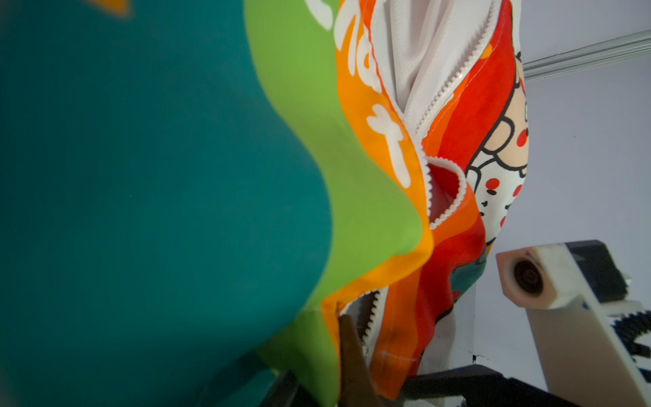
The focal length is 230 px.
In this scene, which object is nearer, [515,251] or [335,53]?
[335,53]

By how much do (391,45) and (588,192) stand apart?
67.9 centimetres

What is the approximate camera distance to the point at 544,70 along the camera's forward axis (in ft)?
1.959

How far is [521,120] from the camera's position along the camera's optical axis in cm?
16.9

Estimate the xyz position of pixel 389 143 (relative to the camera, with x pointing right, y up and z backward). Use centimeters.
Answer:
(2.7, 2.4, -10.4)

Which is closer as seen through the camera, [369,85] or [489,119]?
[369,85]

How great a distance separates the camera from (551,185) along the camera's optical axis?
562 mm

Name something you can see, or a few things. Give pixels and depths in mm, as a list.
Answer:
- white zipper teeth (436, 102): 155 mm

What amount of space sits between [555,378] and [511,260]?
0.209 ft

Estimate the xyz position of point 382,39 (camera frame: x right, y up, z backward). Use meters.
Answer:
(0.031, 0.089, -0.134)

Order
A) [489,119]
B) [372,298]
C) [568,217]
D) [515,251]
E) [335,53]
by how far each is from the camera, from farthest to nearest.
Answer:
[568,217] → [489,119] → [515,251] → [372,298] → [335,53]

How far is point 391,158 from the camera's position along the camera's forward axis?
103 millimetres

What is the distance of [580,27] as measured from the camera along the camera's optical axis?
1.675ft

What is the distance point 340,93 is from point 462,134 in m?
0.126

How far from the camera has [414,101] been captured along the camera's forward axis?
145mm

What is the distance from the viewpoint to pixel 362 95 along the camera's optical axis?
101mm

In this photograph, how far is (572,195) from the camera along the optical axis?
21.12 inches

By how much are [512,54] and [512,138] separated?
55 mm
